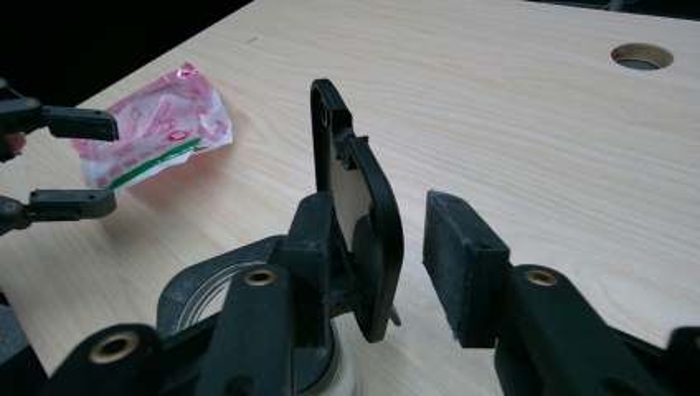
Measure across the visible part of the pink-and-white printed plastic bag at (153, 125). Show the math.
Actual size ≈ 14.7 cm
Edges: (80, 157), (218, 98)
Size in pixels = √((218 - 80)² + (157 - 98)²) = 150 px
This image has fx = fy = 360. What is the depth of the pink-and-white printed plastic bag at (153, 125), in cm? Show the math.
Depth = focal length · actual size / size in pixels = 360 · 14.7 / 150 = 35.3 cm
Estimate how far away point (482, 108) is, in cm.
33.5
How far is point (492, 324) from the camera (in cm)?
7.8
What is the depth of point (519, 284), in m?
0.068
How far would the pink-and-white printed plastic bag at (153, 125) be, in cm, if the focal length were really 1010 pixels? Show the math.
Depth = focal length · actual size / size in pixels = 1010 · 14.7 / 150 = 99.0 cm
